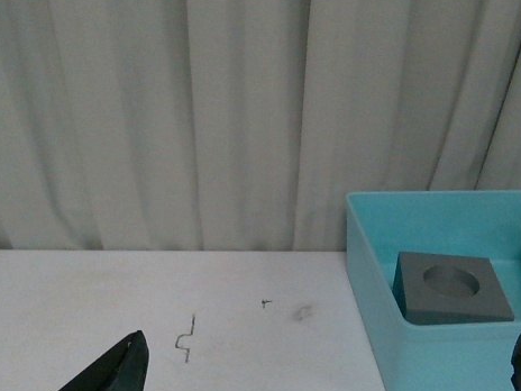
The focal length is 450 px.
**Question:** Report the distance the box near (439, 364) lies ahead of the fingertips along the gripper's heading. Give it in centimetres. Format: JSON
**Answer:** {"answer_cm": 19}

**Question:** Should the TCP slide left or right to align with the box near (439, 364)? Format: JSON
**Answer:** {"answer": "right"}

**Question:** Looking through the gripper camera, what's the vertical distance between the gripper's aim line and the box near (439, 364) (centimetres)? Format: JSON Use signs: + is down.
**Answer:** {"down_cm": 20}

